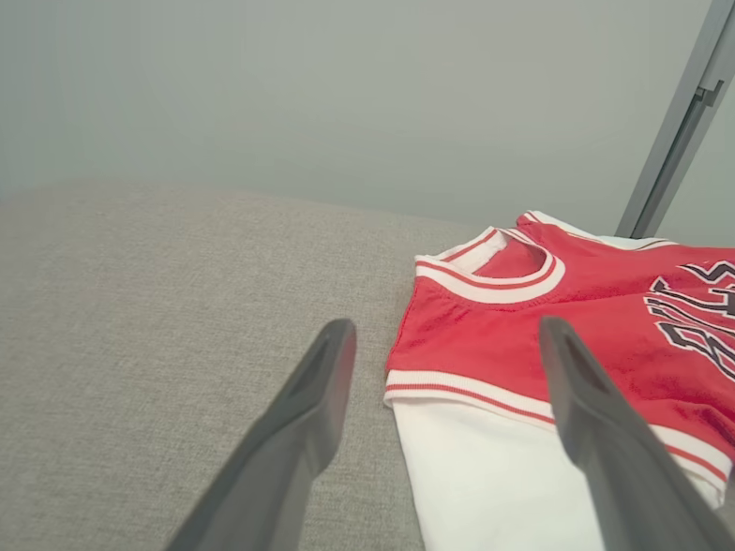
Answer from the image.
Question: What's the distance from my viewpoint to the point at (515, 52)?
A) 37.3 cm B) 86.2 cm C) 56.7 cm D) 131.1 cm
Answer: C

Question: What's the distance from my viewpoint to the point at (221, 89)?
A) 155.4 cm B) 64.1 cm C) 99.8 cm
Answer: B

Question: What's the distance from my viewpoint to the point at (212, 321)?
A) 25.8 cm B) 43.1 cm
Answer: A

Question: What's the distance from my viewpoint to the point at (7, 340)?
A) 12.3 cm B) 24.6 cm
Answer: B

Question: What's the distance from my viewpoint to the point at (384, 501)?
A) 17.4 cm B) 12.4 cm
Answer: A

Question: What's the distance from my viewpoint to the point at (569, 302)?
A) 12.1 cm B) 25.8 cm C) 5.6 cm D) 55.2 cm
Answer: B

